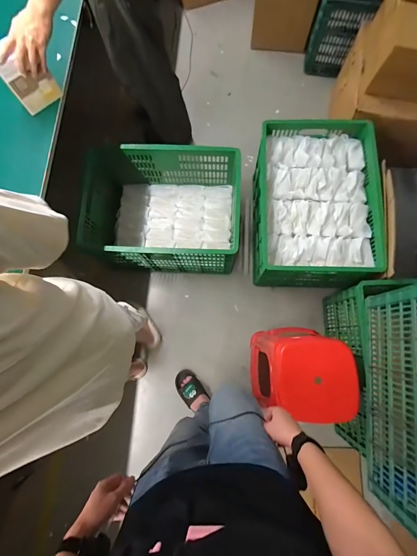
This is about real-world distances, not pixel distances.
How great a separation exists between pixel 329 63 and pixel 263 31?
0.42m

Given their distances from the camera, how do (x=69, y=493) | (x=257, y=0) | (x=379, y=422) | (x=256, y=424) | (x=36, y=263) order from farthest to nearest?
1. (x=257, y=0)
2. (x=69, y=493)
3. (x=379, y=422)
4. (x=256, y=424)
5. (x=36, y=263)

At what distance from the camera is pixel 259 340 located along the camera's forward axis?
1361 millimetres

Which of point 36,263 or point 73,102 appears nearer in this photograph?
point 36,263

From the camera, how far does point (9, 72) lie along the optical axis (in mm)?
757

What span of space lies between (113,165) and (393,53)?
47.03 inches

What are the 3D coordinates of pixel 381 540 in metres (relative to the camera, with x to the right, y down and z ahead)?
(0.218, 0.330, 0.363)

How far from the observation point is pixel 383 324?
0.95m

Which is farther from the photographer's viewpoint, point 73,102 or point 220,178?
point 220,178

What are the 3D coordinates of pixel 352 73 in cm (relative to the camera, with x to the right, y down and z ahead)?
(67.5, -96.0, 135.4)

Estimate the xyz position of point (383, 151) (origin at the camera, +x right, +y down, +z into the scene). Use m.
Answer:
(0.854, -0.616, 1.407)

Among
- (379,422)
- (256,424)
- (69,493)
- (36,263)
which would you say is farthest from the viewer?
(69,493)

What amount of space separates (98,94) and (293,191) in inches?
33.76

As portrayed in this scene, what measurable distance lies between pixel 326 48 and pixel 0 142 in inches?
64.51

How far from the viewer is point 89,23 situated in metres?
0.96

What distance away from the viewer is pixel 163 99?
1282 millimetres

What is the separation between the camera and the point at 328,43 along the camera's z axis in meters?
1.50

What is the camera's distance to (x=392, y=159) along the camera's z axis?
4.699 ft

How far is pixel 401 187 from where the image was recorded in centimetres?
148.8

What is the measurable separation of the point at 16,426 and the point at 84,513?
279 mm

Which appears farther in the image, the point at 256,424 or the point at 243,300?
the point at 243,300

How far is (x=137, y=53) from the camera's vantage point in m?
1.05

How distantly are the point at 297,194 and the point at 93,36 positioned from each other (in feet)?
3.05
